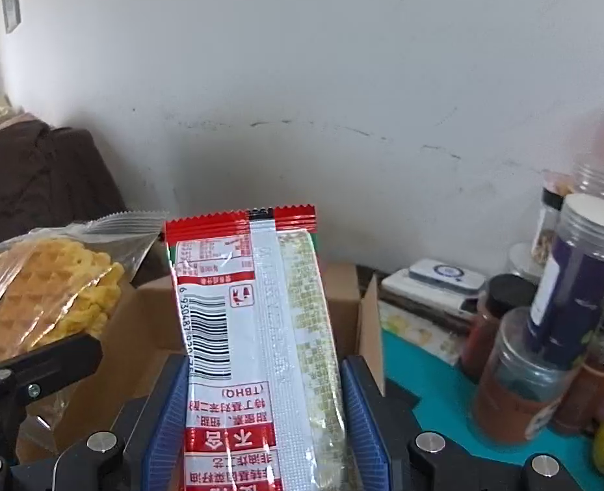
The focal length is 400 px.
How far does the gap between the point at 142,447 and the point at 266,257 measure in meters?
0.079

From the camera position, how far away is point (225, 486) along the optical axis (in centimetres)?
9.3

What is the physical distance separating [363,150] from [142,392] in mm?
409

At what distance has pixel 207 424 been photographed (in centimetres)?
10.3

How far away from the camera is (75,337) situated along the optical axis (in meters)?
0.134

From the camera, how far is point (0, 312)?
5.32 inches

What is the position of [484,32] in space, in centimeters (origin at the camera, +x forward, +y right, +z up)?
(36.1, 20.3, 23.1)

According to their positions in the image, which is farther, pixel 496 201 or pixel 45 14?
pixel 45 14

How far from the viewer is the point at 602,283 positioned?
7.95 inches

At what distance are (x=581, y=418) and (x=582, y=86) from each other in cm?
32.3

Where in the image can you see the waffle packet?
[47, 295]

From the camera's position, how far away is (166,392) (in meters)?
0.091

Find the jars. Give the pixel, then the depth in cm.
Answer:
[581, 283], 20.9 cm

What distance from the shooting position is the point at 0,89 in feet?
6.010

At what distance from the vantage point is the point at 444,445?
0.074 metres

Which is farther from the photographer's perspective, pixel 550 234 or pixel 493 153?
pixel 493 153

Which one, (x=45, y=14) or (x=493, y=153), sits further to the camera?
(x=45, y=14)

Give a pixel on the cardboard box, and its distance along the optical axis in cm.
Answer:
[139, 334], 38.9 cm

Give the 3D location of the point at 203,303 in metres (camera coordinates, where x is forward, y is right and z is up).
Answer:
(0.125, -0.032, -0.019)

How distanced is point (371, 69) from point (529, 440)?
1.478ft
